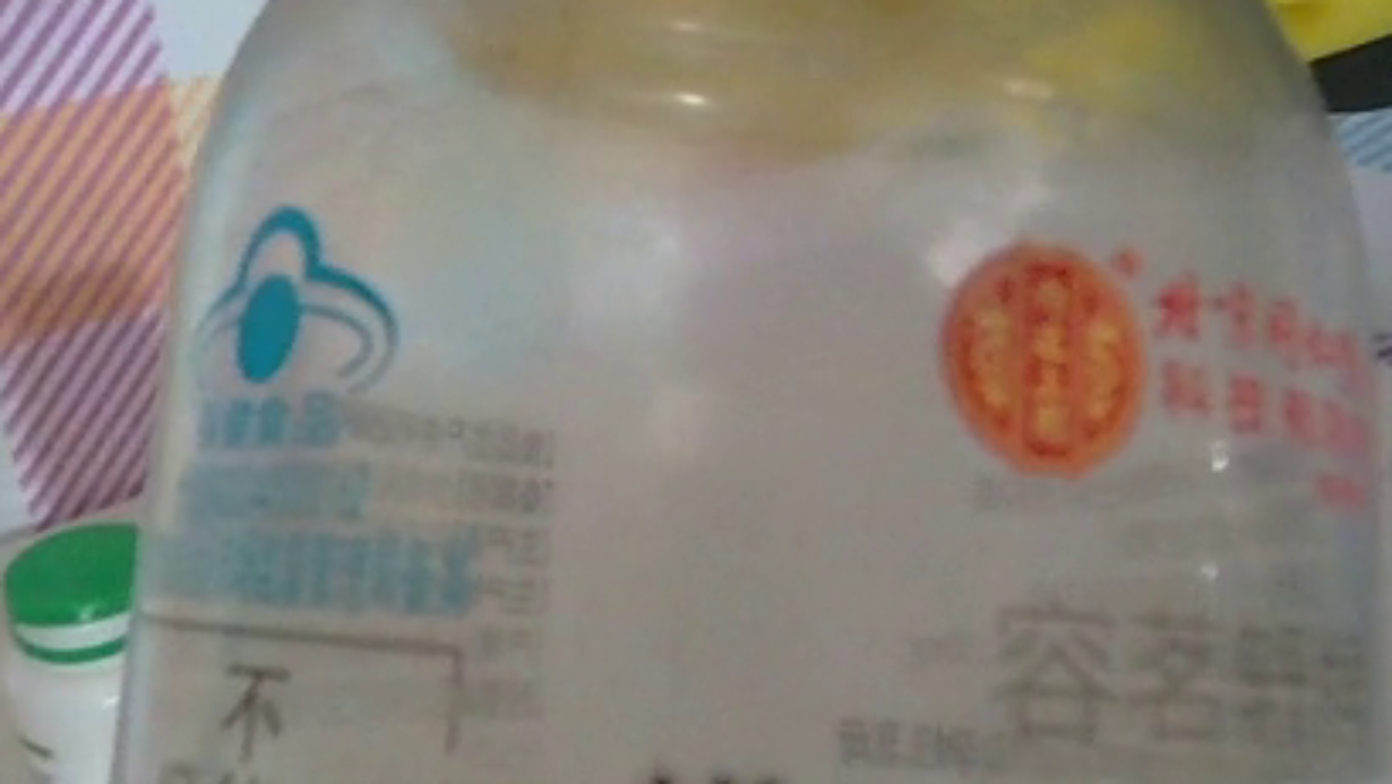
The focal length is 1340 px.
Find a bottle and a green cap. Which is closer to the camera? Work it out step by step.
Bottle: pixel (755, 717), depth: about 4.8 cm
Green cap: pixel (69, 588), depth: about 32.7 cm
Comparison: 4.8 < 32.7
Closer to the camera: bottle
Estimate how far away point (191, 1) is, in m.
0.510
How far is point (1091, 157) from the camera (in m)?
0.054
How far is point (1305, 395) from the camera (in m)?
0.057
